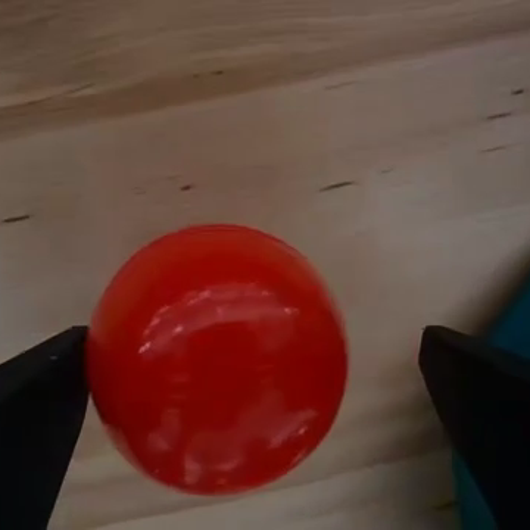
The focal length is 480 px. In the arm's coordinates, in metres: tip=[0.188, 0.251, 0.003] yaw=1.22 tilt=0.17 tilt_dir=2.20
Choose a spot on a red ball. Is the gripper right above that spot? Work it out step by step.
Red ball: at (218, 355)
Where the gripper would land: (261, 352)
Offset right in the picture ≈ -0.011 m
Offset up in the picture ≈ 0.008 m
Picture right, in the arm's axes = (cos(yaw), sin(yaw)) = (cos(1.22), sin(1.22)) = (0.344, 0.939)
Picture up, in the arm's axes = (-sin(yaw), cos(yaw)) = (-0.939, 0.344)
Move = offset right · picture right + offset up · picture up = -0.011 · (0.344, 0.939) + 0.008 · (-0.939, 0.344) = (-0.011, -0.008) m
New position = tip + move = (0.188, 0.251) + (-0.011, -0.008) = (0.177, 0.243) m
Distance to move = √((-0.011)² + (-0.008)²) = 0.014 m
Lined up (within 0.02 m)? 0.014 < 0.02, so yes
